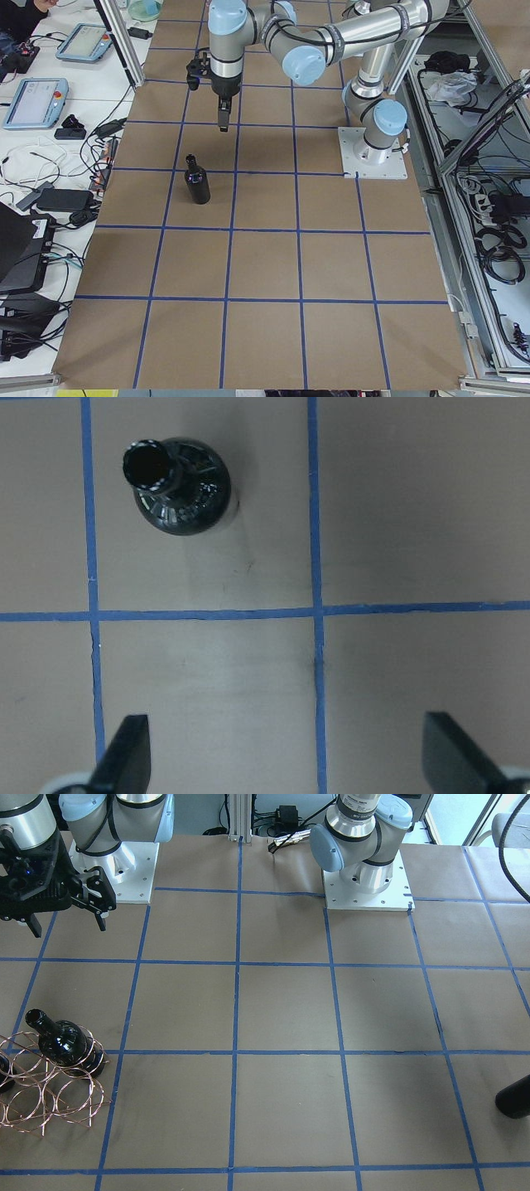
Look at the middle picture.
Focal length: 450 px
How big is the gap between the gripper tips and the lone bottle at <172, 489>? Around 13.7 cm
